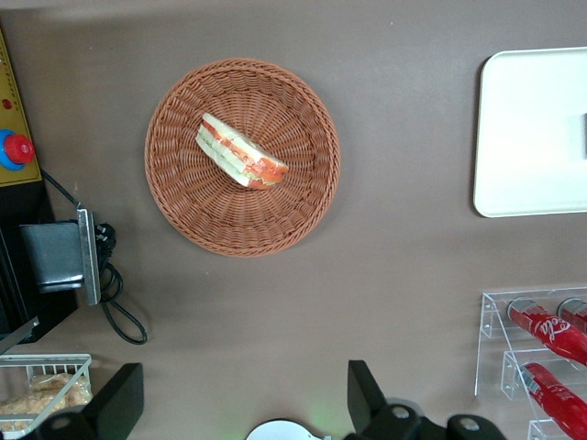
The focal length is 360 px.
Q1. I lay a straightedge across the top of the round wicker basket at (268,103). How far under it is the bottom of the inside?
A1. 5.3 centimeters

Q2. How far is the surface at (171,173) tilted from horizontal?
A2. 47°

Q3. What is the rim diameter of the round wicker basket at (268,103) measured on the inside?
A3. 27.3 centimeters

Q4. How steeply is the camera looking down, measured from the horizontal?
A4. 80°

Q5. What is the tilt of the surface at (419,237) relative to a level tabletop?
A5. 0°

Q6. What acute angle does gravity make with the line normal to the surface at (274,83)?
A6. 50°

